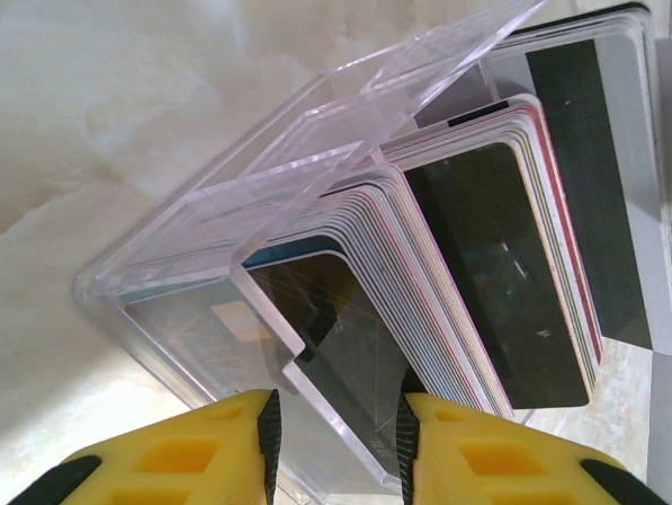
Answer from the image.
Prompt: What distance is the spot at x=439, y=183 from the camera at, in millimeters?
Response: 87 mm.

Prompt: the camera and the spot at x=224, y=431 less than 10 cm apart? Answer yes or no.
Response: yes

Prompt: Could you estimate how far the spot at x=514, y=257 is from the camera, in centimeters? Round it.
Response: 9 cm.

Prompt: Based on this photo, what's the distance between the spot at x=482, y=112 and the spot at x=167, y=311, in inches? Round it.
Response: 3 in

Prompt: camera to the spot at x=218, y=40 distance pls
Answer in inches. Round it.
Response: That's 4 in.

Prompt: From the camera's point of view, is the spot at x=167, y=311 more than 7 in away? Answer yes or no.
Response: no

